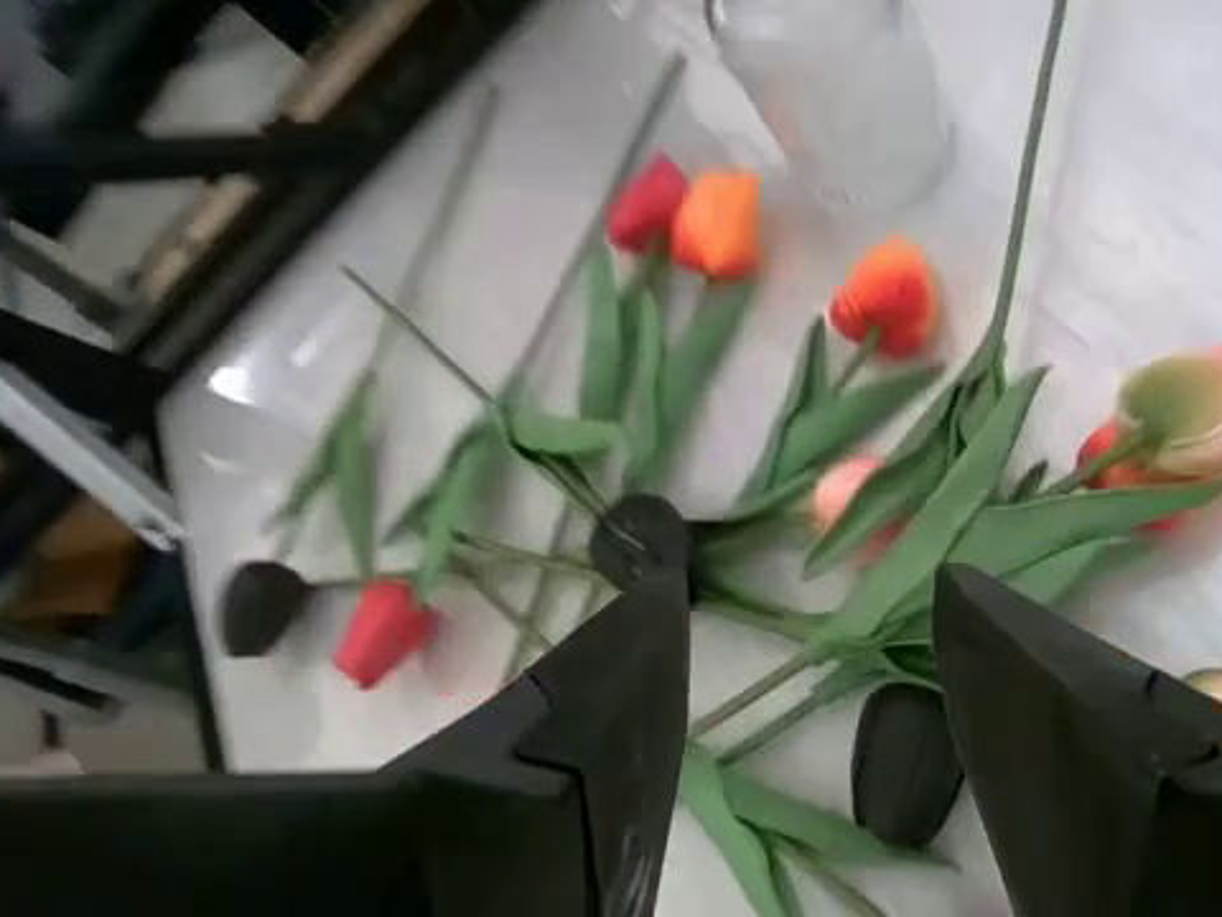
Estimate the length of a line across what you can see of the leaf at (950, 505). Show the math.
Physical size ≈ 9.3 cm
Opposite edges: (839, 645), (1030, 406)
Size in the image = √((1030 - 839)² + (645 - 406)²) = 306 px
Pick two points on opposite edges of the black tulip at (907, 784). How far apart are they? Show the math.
Physical size ≈ 4.4 cm
Opposite edges: (907, 686), (907, 846)
Size in the image = 846 - 686 = 160 px
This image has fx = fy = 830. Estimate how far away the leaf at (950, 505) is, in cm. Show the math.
Depth = focal length · physical size / size in the image = 830 · 9.3 / 306 = 25.2 cm
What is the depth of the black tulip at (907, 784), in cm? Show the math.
Depth = focal length · physical size / size in the image = 830 · 4.4 / 160 = 22.8 cm
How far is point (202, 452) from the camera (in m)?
0.511
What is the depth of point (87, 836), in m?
0.036
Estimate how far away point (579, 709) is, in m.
0.068
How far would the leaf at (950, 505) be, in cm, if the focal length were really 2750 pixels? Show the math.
Depth = focal length · physical size / size in the image = 2750 · 9.3 / 306 = 83.6 cm
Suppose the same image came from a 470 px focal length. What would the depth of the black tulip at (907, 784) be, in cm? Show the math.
Depth = focal length · physical size / size in the image = 470 · 4.4 / 160 = 12.9 cm
